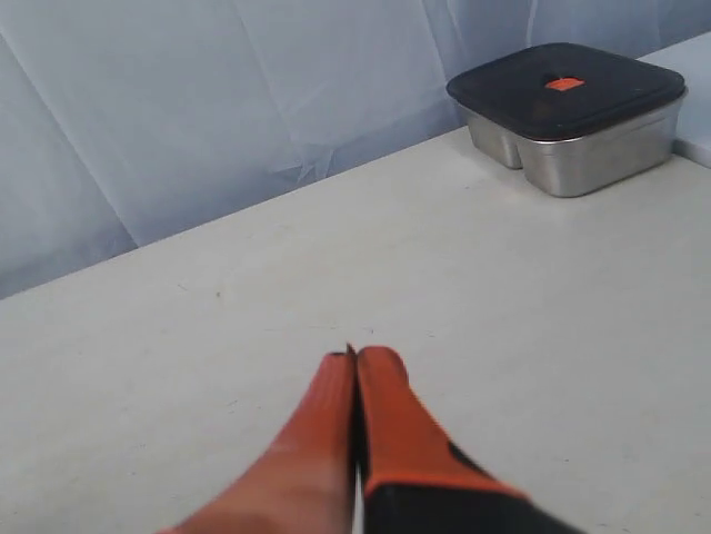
Operator: i need the depth for the spot at pixel 252,383
Measure in m. A rough figure will do. Number only.
Robot: 0.41
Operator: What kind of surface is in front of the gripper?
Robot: a plain, off-white tabletop
Operator: closest to cam between the spot at pixel 302,181 and the spot at pixel 642,230?
Robot: spot at pixel 642,230
Operator: I'm checking: the spot at pixel 200,171 further than 0.5 meters from the camera?
Robot: Yes
Operator: Determine whether the spot at pixel 281,81 is positioned farther from the camera than the dark lid at 571,111.
Robot: Yes
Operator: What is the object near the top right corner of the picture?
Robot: a metal food container
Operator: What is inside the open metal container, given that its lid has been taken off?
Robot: The metal container's lid is on, so its contents can't be seen.
